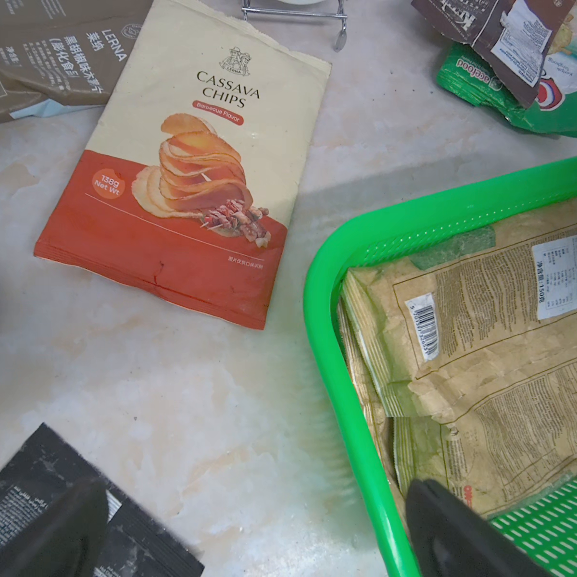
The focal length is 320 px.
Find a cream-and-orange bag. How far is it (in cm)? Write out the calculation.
Position in the image: (173, 211)
Opposite edges: (99, 122), (296, 190)
Apparent size = sqrt((296 - 99)^2 + (190 - 122)^2) = 208 px
Actual size ≈ 18.7 cm
Distance from the camera = focal length * actual size / apparent size = 320 * 18.7 / 208 = 28.8 cm
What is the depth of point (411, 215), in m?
0.22
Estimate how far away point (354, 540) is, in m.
0.25
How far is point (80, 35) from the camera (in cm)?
30.6
